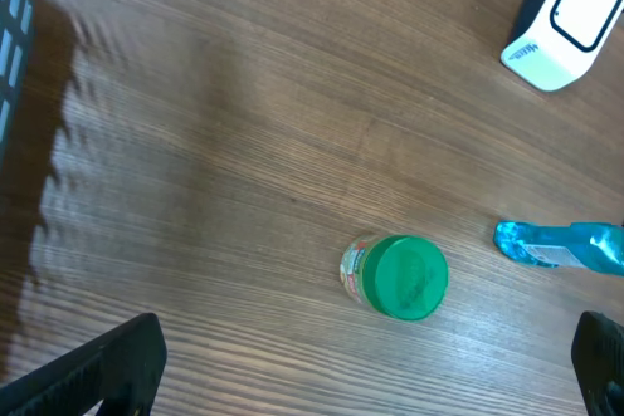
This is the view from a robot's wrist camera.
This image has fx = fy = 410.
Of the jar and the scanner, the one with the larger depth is the scanner.
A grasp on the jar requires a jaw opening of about 6.2 cm.
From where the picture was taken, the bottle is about 34.7 cm away.
